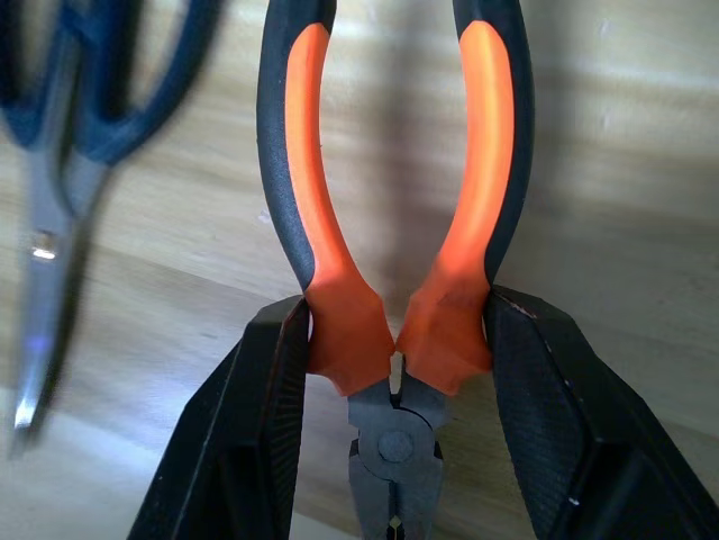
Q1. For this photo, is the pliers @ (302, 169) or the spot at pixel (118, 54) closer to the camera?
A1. the pliers @ (302, 169)

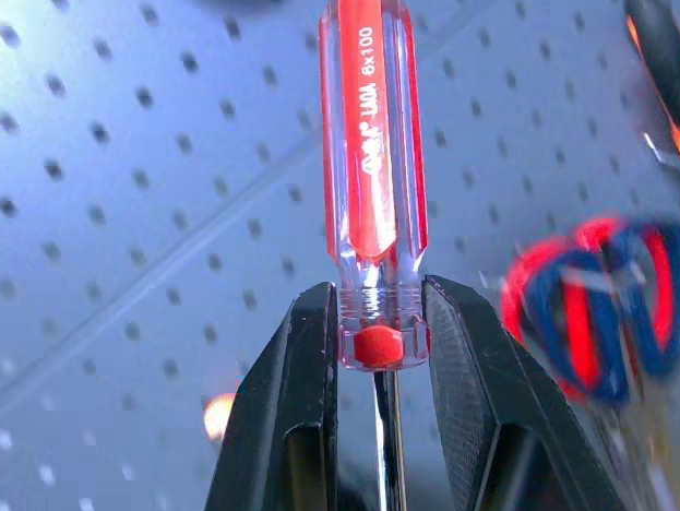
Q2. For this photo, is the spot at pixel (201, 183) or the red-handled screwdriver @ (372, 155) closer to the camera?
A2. the red-handled screwdriver @ (372, 155)

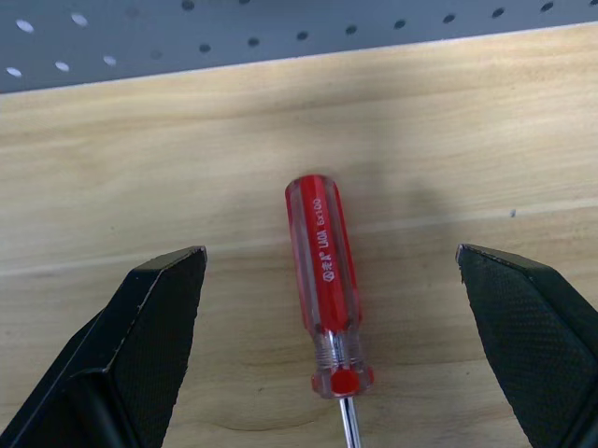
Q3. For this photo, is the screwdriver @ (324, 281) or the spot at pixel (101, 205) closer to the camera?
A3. the screwdriver @ (324, 281)

